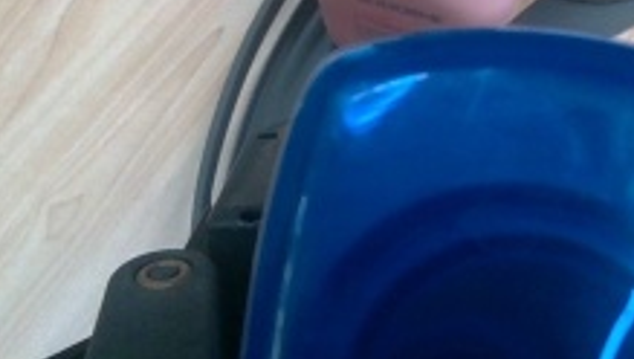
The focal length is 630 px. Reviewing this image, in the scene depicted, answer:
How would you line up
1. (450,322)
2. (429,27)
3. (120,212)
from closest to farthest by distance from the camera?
1. (450,322)
2. (429,27)
3. (120,212)

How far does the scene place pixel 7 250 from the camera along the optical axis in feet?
0.866

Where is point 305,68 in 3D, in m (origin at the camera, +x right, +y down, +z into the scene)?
(-0.004, -0.047, 0.264)

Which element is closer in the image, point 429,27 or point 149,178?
point 429,27

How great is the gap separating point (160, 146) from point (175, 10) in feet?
0.207

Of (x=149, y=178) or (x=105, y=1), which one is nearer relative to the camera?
(x=149, y=178)

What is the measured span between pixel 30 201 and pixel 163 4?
10.1cm

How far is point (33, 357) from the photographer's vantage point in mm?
252

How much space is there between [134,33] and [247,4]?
2.02 inches

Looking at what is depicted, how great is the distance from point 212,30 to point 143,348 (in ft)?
0.742

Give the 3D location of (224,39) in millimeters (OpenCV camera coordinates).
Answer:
(-40, -61, 274)

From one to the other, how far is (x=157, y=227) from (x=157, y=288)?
18.6 cm

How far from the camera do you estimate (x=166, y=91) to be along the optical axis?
0.272m

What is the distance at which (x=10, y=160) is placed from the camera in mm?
273

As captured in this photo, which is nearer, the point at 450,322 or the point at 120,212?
the point at 450,322

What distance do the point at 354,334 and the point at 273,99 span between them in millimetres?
202

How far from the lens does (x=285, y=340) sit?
67 mm

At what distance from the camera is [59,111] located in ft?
0.906

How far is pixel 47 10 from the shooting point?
0.289 metres

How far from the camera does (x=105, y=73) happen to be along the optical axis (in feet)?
0.911

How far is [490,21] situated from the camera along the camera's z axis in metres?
0.192

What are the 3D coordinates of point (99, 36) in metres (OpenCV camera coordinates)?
(-0.095, -0.064, 0.283)

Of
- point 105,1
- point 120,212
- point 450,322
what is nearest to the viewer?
point 450,322
